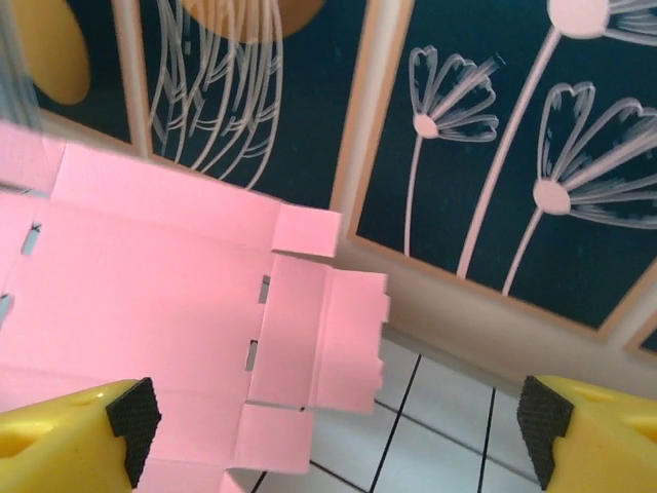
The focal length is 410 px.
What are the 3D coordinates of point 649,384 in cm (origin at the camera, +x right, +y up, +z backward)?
(37.3, -15.5, -46.7)

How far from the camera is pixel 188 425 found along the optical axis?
24.3 cm

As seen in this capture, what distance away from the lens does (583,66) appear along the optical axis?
0.351 meters

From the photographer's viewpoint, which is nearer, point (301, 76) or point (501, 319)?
point (301, 76)

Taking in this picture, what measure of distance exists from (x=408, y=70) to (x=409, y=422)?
383 millimetres

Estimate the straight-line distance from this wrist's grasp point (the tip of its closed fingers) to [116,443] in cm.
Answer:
4.6

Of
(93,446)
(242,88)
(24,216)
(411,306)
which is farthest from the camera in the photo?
(411,306)

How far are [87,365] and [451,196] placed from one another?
0.382 meters

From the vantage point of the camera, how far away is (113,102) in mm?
613

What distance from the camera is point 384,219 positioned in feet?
1.678

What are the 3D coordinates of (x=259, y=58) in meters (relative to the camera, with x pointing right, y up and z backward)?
(-0.081, 0.228, -0.476)

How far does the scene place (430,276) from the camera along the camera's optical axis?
0.523 metres

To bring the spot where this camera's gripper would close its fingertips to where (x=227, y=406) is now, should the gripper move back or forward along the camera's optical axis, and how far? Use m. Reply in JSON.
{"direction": "forward", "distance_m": 0.160}

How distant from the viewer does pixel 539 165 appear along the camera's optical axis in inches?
15.93

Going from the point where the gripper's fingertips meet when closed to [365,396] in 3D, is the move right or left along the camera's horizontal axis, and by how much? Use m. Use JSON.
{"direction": "right", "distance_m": 0.023}

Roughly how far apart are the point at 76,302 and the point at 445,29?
382 mm

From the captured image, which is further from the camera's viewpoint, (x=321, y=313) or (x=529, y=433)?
(x=321, y=313)

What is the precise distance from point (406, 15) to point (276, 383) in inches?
13.98

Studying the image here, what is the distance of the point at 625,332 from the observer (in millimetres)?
451

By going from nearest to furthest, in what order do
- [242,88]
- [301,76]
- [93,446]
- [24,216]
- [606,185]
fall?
1. [93,446]
2. [24,216]
3. [606,185]
4. [301,76]
5. [242,88]

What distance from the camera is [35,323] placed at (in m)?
0.232

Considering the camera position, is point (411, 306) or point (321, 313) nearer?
point (321, 313)

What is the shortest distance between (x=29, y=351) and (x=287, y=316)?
15.2cm

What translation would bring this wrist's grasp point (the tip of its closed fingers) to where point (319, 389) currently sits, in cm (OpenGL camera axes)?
(-0.8, -6.0, -18.3)

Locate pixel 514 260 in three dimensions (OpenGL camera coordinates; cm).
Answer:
(21.5, -1.1, -46.5)

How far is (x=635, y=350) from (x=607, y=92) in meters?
0.292

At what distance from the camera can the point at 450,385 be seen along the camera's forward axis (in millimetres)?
509
